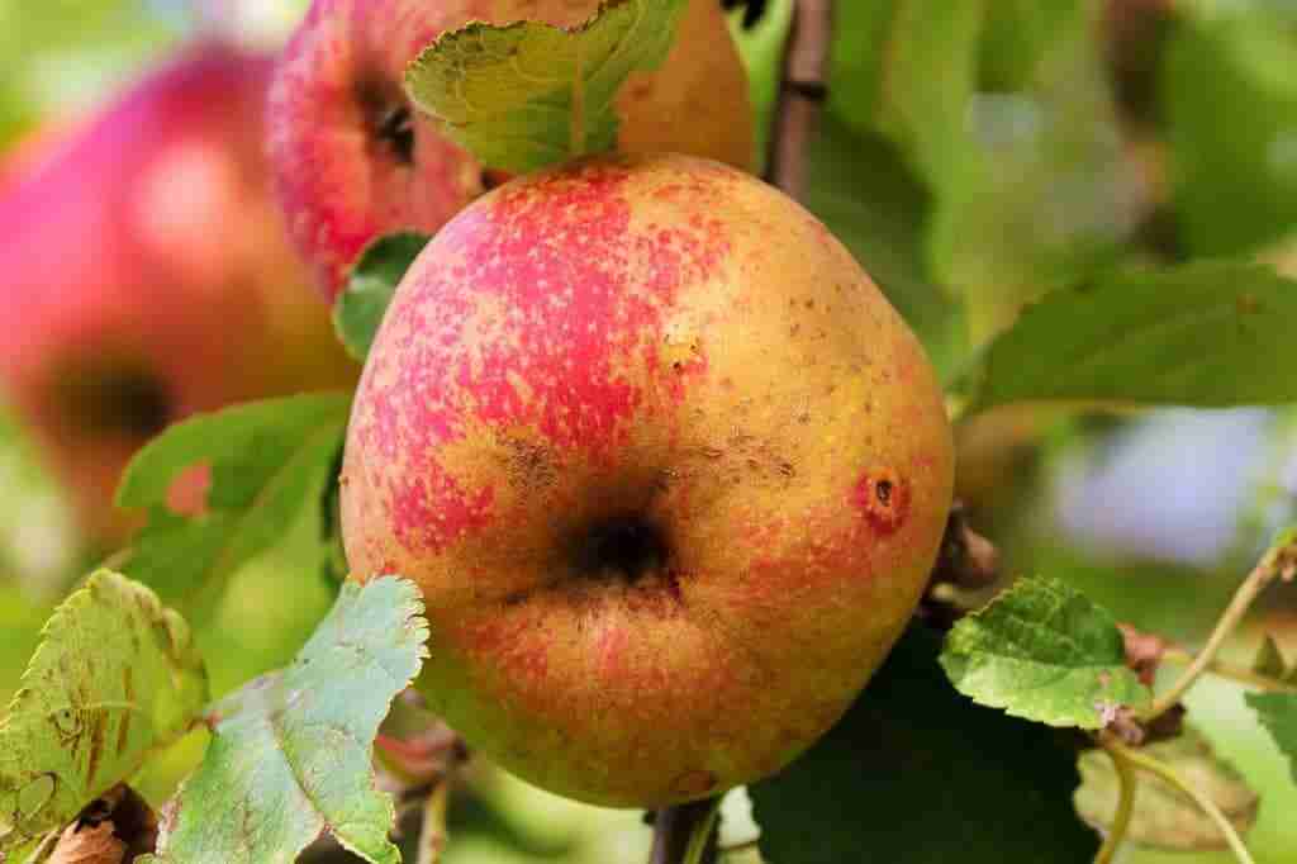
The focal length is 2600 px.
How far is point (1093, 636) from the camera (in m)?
0.339
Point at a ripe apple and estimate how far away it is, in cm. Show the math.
Location: (647, 476)
Edge pixels: (601, 160), (689, 798)
Apparent size = sqrt((689 - 601)**2 + (798 - 160)**2) = 644 px
True size ~ 7.8 cm
Distance from the camera = focal length * true size / apparent size = 2600 * 7.8 / 644 = 31.5 cm
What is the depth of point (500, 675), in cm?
31.6
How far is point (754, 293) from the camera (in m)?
0.313
